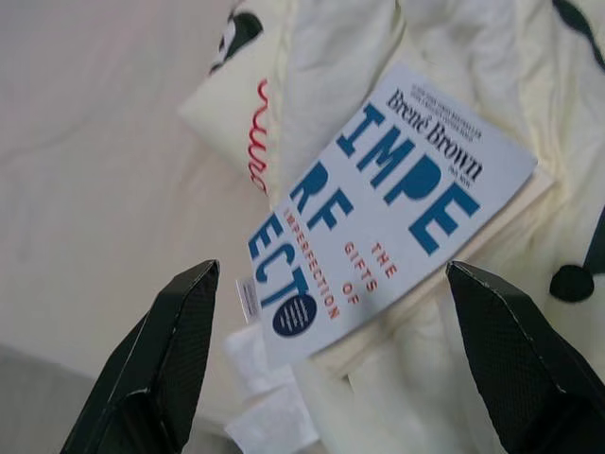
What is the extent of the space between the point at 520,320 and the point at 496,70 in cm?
19.4

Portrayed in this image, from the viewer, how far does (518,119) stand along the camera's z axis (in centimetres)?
21.8

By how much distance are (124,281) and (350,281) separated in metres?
0.266

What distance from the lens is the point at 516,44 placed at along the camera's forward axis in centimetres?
21.9

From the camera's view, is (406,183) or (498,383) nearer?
(498,383)

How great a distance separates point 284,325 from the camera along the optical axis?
0.794 ft

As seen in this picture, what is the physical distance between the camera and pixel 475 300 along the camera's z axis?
9.7 cm

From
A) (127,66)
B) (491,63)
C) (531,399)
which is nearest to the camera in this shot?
(531,399)

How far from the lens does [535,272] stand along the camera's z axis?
191 millimetres

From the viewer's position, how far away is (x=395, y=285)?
209 mm

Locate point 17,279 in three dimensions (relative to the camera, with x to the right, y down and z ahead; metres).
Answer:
(-0.337, 0.067, 0.451)

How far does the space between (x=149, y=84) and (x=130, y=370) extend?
21.39 inches

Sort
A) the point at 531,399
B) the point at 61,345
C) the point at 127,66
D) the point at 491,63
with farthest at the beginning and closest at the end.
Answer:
the point at 127,66, the point at 61,345, the point at 491,63, the point at 531,399

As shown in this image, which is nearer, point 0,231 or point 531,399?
point 531,399

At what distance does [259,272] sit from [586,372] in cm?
22.8

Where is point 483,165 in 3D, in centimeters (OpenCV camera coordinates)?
(9.6, -3.0, 20.2)

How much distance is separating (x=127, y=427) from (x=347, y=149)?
0.777 feet

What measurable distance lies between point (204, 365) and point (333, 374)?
164 millimetres

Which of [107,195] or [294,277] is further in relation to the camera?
[107,195]

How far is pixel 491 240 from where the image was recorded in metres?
0.195

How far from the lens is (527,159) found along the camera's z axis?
0.187 meters

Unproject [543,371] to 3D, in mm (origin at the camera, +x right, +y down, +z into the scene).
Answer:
(44, 27, 69)

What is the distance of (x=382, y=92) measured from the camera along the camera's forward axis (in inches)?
10.72
